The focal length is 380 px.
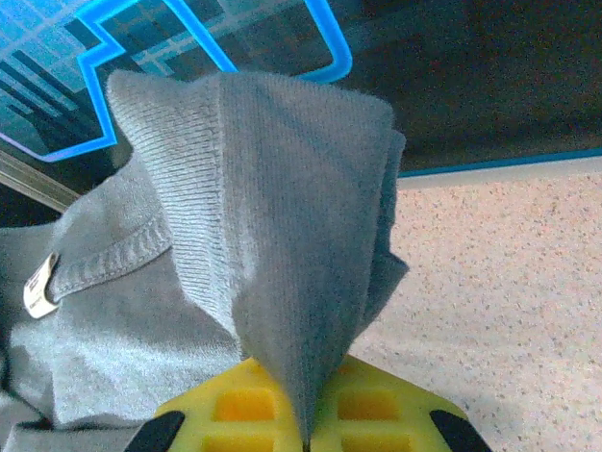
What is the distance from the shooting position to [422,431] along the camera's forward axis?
0.057 meters

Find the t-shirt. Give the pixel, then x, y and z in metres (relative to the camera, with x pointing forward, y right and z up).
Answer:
(270,207), at (0.068, -0.005, 0.003)

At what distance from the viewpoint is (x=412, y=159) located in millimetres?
434

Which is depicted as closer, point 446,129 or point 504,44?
point 504,44

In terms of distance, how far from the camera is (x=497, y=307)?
1.072 feet

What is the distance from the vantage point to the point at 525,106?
33.5 cm

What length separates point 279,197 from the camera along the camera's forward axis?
68 millimetres

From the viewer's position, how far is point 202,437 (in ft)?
0.187

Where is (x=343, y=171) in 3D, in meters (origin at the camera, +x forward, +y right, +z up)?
(0.073, 0.008, 0.010)

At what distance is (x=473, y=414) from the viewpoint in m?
0.298

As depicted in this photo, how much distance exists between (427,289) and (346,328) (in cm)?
31.8

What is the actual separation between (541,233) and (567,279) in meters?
0.047

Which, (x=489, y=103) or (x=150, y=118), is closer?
(x=150, y=118)

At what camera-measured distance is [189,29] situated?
345 mm

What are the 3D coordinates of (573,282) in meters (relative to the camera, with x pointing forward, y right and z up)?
(0.308, 0.225, -0.046)

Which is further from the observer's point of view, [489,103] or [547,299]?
[489,103]

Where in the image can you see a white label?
(39,284)

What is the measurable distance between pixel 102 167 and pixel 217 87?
25.41 inches

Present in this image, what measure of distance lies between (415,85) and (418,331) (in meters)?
0.227
